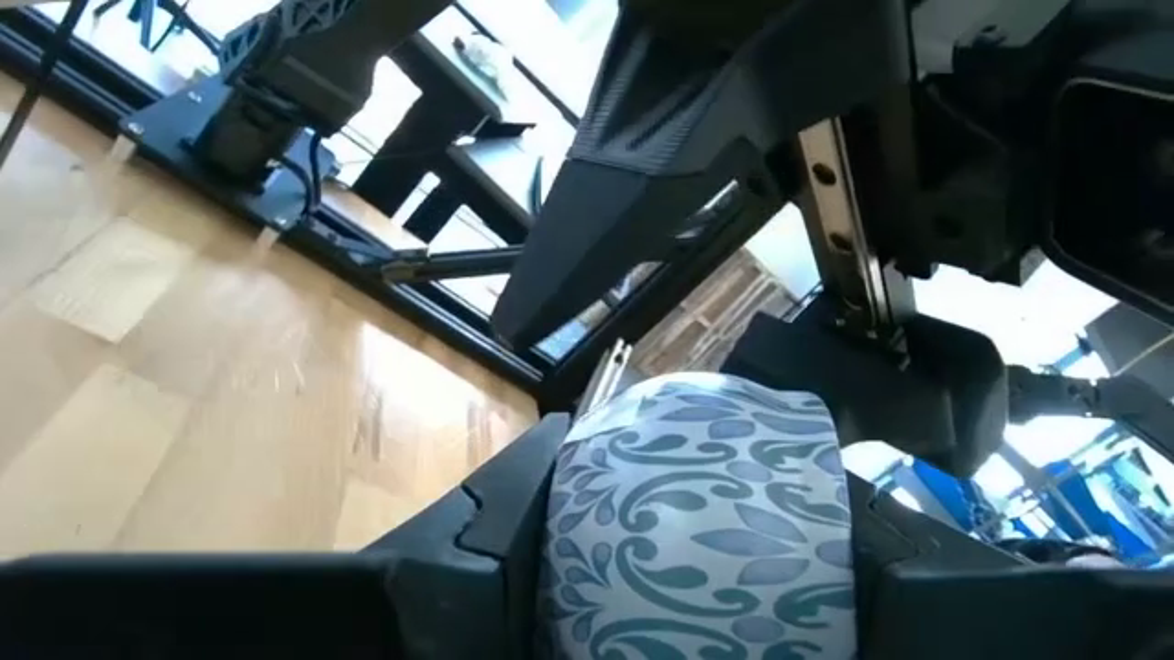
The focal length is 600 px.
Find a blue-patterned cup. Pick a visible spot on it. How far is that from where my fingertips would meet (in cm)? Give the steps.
Where the fingertips would meet: at (647, 439), depth: about 11.0 cm
Blue-patterned cup: at (697, 505), depth: about 6.8 cm
Ahead = object depth - fingertip depth = 6.8 - 11.0 = -4.2 cm
Right of the fingertips: about 0.2 cm
Down from the fingertips: about 0.0 cm
Total distance = sqrt(ahead^2 + right^2 + down^2) = sqrt((-4.2)^2 + 0.2^2 + 0.0^2) = 4.2 cm
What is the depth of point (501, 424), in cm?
55.1
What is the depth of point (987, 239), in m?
0.127
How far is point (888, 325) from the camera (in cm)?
16.2
